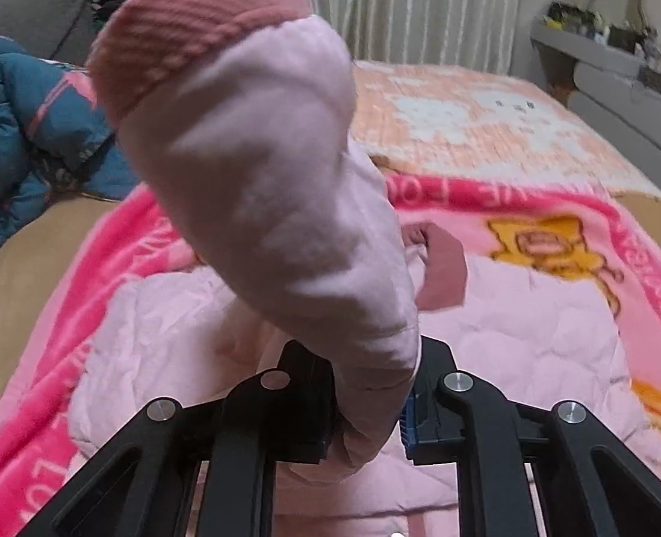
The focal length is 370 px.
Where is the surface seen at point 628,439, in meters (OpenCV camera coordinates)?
(0.269, 0.175, 0.236)

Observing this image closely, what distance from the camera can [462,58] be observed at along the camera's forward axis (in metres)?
2.218

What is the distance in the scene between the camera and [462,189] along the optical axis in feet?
1.775

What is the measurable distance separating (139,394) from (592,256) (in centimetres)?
59.0

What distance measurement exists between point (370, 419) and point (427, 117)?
3.059 ft

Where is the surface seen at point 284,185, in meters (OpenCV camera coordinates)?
(-0.007, -0.012, 0.052)

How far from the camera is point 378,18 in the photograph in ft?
6.704

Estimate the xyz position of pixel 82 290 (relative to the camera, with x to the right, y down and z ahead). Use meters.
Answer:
(-0.339, 0.041, 0.424)

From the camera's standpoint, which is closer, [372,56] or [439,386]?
[439,386]

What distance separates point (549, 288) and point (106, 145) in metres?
0.787

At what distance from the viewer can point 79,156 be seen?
1.888 feet

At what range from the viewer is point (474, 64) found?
7.288 feet

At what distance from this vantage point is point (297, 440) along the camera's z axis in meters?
0.072

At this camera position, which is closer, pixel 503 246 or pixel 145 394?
pixel 145 394

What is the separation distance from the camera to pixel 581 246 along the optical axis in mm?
475

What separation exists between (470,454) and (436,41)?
2708 mm

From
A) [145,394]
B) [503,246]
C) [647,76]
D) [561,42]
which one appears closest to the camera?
[145,394]

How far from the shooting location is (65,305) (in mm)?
405

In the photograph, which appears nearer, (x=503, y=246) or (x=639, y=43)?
(x=503, y=246)

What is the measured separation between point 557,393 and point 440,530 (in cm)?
15.3

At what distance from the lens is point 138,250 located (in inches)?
18.71

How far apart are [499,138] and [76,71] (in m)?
0.984

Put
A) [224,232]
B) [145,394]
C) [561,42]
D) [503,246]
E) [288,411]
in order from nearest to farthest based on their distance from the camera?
[224,232] → [288,411] → [145,394] → [503,246] → [561,42]
